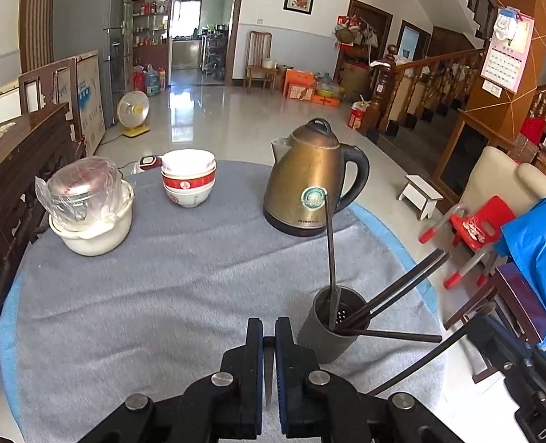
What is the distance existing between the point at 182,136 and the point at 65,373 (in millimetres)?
2355

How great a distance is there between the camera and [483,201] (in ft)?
4.701

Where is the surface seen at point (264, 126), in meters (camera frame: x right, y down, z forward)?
(-0.085, -1.008, 2.773)

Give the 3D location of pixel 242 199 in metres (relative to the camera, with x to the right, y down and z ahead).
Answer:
(-0.072, -0.052, 0.640)

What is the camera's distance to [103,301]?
37.5cm

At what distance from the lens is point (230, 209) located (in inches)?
23.89

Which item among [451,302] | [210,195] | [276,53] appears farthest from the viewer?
[276,53]

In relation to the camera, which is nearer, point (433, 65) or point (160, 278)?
point (160, 278)

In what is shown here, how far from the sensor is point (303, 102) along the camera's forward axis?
3864 millimetres

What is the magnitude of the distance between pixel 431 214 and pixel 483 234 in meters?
0.538

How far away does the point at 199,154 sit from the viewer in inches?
22.24

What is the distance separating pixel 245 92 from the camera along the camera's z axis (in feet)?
12.643

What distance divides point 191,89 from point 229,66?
75.5 centimetres

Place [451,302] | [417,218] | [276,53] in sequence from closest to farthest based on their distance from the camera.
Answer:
[451,302], [417,218], [276,53]

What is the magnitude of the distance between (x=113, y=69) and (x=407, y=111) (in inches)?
129.19

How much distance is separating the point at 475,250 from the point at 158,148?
238.8cm

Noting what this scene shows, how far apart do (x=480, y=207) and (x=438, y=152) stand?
1.119 meters

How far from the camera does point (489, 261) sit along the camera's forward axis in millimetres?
1345

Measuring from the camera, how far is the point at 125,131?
2.238m

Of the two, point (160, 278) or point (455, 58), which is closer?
point (160, 278)

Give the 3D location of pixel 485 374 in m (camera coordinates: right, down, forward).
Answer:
(1.044, 0.689, 0.857)

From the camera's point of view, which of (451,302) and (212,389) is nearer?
(212,389)

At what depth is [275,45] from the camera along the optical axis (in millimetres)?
3831
